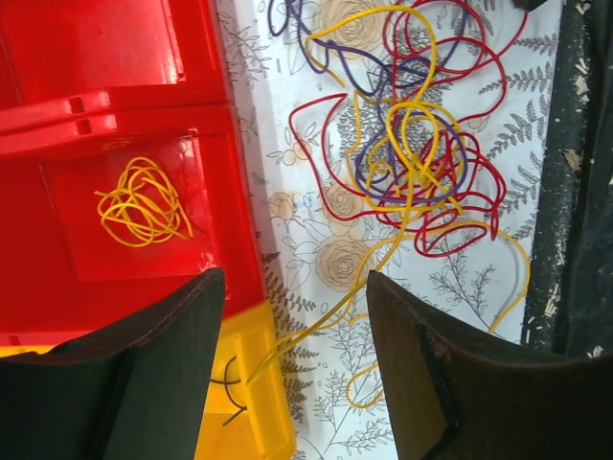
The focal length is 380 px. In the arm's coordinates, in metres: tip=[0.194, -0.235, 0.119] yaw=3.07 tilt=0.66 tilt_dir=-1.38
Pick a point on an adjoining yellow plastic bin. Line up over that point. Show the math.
Adjoining yellow plastic bin: at (228, 424)
Spot straight below the gripper: (329, 223)
Error right in the image ≈ -0.074 m
Error up in the image ≈ -0.161 m
Image right, in the arm's axes = (cos(yaw), sin(yaw)) = (cos(3.07), sin(3.07)) = (-0.997, 0.072)
Image up, in the arm's axes = (-sin(yaw), cos(yaw)) = (-0.072, -0.997)
Move = error right × image right + error up × image up = -0.074 × (-0.997, 0.072) + (-0.161) × (-0.072, -0.997) = (0.085, 0.155) m
Target = tip + move = (0.194, -0.235) + (0.085, 0.155) = (0.279, -0.080) m
Distance to move = √(0.085² + 0.155²) = 0.177 m
Already lined up (within 0.02 m)? 0.177 ≥ 0.02, so no
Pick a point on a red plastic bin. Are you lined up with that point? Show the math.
Red plastic bin: at (71, 280)
Spot straight below the gripper: (329, 223)
Error right in the image ≈ -0.201 m
Error up in the image ≈ -0.052 m
Image right, in the arm's axes = (cos(yaw), sin(yaw)) = (cos(3.07), sin(3.07)) = (-0.997, 0.072)
Image up, in the arm's axes = (-sin(yaw), cos(yaw)) = (-0.072, -0.997)
Move = error right × image right + error up × image up = -0.201 × (-0.997, 0.072) + (-0.052) × (-0.072, -0.997) = (0.204, 0.037) m
Target = tip + move = (0.194, -0.235) + (0.204, 0.037) = (0.398, -0.198) m
Distance to move = √(0.204² + 0.037²) = 0.207 m
Lined up (within 0.02 m)? 0.207 ≥ 0.02, so no
